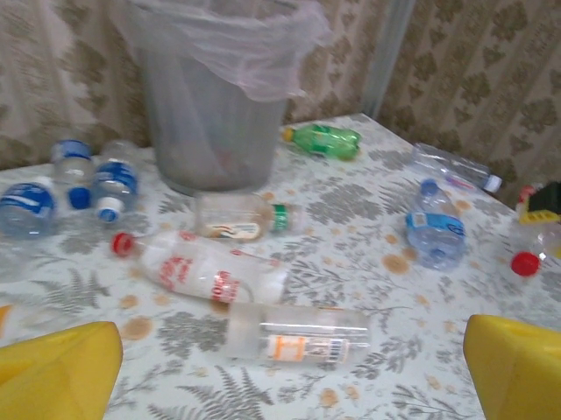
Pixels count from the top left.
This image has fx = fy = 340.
Q: From the camera's view, the space between the crushed red-labelled bottle @ <191, 264> and the green bottle @ <324, 140> lies on which side of the crushed red-labelled bottle @ <191, 264>, right or left?
A: right
Q: With y measured upward from the image's bottom edge, which of the crushed red-labelled bottle @ <191, 264> or the green bottle @ <324, 140> comes first when sorting by y descending?
A: the green bottle
Q: Taking image rows numbered from the top, is the row of the green bottle @ <324, 140> minus the row of the crushed red-labelled bottle @ <191, 264> negative or positive?
A: negative
Q: A hand sweeping in sideways from the left side of the frame would come level with which one first, the crushed red-labelled bottle @ <191, 264> or the green bottle @ <324, 140>?
A: the crushed red-labelled bottle
Q: Would it be a mistake to say the green bottle @ <324, 140> is farther from the camera than the crushed red-labelled bottle @ <191, 264>?
A: no
